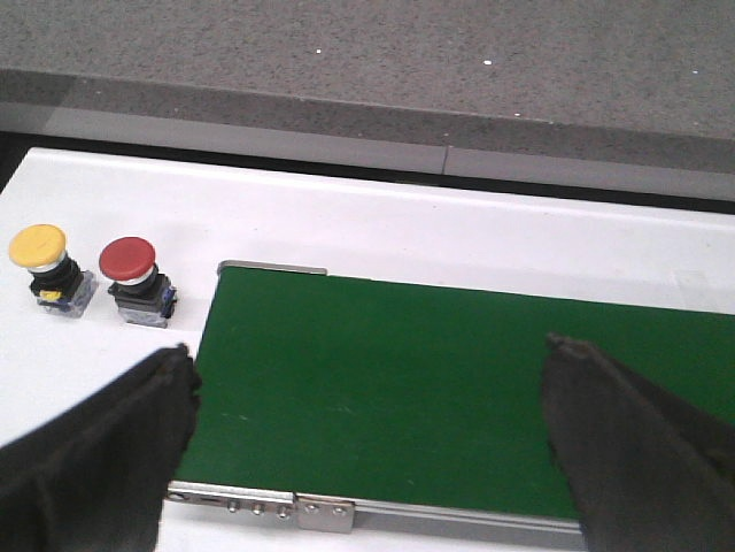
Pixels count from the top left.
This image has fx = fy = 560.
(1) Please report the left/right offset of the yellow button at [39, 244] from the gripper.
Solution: 23.1 centimetres left.
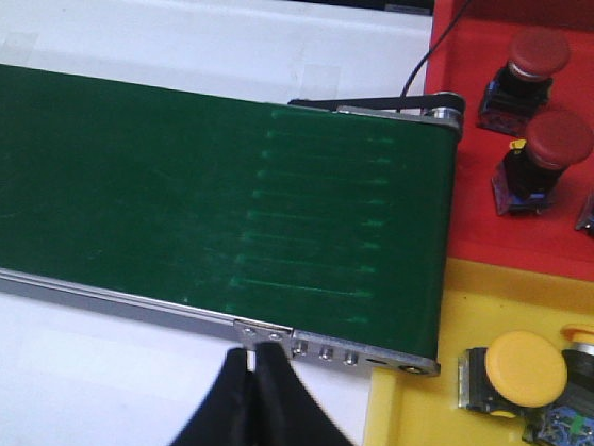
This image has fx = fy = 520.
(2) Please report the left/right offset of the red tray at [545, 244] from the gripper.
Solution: 20.3 centimetres right.
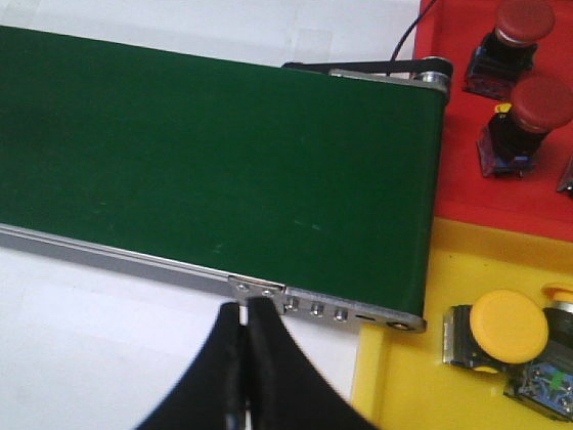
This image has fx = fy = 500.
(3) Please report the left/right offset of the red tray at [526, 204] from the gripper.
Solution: 20.3 centimetres right.
